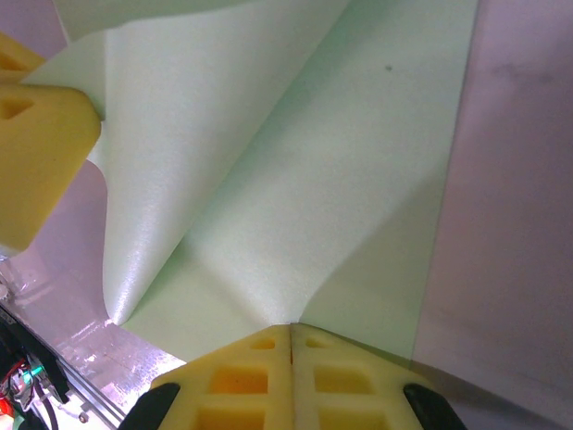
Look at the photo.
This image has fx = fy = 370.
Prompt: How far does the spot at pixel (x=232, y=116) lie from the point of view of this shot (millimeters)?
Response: 66 mm

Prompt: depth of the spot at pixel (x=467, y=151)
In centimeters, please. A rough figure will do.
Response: 5 cm

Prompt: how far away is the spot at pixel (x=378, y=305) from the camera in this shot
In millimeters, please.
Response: 72 mm

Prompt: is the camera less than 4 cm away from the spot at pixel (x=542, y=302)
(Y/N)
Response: N

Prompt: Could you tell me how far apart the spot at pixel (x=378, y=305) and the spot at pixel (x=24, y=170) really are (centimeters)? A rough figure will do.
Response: 8 cm

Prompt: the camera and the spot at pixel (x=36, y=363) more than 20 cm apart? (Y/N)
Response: Y

